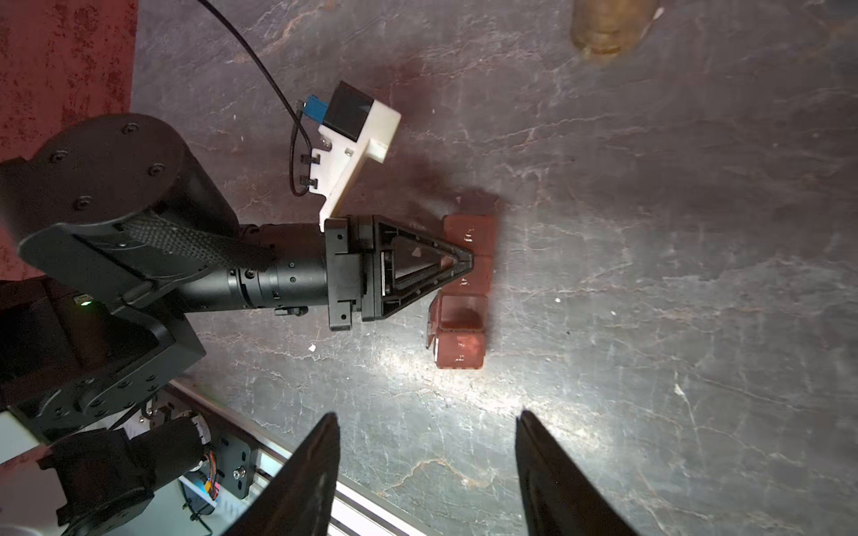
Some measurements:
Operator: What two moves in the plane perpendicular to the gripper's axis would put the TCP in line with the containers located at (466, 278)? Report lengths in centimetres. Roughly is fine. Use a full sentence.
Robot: It's 4 centimetres to the right and 3 centimetres down in the gripper's frame.
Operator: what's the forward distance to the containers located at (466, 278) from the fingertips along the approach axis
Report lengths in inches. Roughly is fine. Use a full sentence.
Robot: The approach-axis offset between the TCP and the containers located at (466, 278) is 6 inches.
